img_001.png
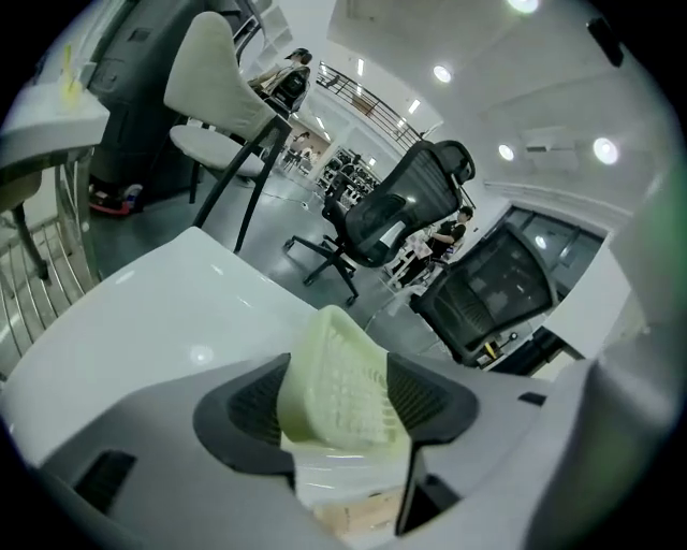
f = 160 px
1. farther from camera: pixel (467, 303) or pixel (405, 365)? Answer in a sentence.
I'd go with pixel (467, 303).
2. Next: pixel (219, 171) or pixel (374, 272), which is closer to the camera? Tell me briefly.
Pixel (219, 171), I think.
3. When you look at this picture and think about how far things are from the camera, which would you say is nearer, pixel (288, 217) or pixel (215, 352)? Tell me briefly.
Pixel (215, 352), by the look of it.
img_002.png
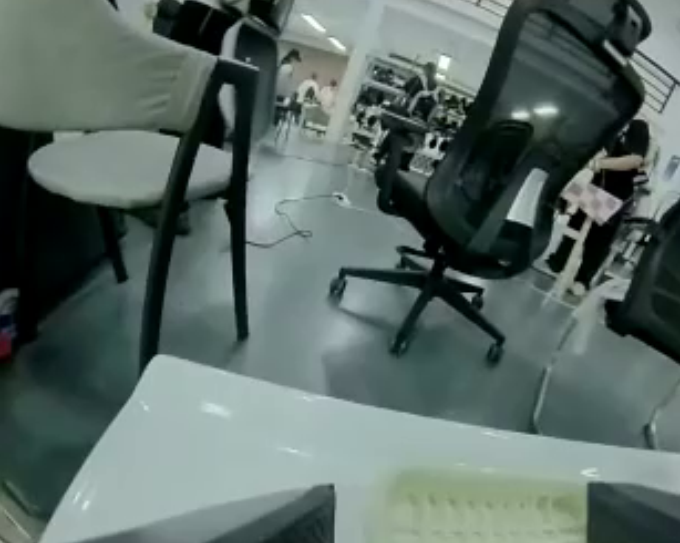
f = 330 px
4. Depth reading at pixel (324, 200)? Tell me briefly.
Close to 2.403 m.
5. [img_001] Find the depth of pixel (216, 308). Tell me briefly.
Maybe 0.094 m.
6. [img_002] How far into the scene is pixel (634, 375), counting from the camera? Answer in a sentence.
Pixel (634, 375) sits about 1.124 m away.
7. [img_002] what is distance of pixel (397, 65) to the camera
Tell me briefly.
Close to 5.081 m.
